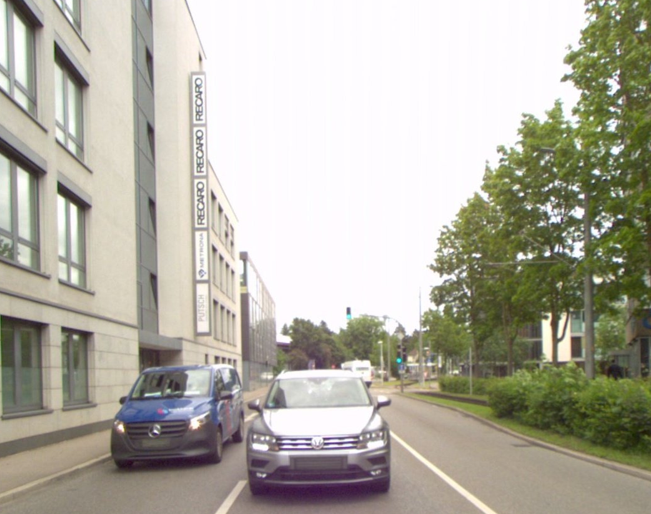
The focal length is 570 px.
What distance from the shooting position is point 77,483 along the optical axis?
886cm

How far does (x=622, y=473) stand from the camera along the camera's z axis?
881 centimetres

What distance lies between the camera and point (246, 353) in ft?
176

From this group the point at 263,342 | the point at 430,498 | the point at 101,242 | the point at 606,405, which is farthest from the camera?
the point at 263,342

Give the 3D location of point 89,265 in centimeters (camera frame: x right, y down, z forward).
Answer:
(-657, 29, 1596)

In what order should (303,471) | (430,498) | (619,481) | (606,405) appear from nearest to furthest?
(303,471) → (430,498) → (619,481) → (606,405)

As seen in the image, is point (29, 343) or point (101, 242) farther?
point (101, 242)

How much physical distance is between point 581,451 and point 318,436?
7.12 m

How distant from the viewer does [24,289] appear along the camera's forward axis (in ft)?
39.6

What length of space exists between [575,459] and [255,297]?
4957cm

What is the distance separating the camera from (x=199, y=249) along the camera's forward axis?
2975 centimetres

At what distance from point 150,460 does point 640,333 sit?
2572cm

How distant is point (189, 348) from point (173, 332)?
1.23 metres

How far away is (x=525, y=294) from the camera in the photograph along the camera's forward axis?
29179 millimetres

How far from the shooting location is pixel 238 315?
4513cm

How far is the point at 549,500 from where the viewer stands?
7143 mm

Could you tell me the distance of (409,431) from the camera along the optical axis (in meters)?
15.8

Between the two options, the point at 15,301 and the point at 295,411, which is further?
the point at 15,301

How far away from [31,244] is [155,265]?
1359 cm

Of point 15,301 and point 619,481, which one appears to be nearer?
point 619,481

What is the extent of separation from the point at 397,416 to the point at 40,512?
620 inches

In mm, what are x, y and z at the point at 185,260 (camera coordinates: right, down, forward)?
(-6724, 273, 27607)

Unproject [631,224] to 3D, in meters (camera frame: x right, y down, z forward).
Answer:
(11.71, -1.08, 22.80)
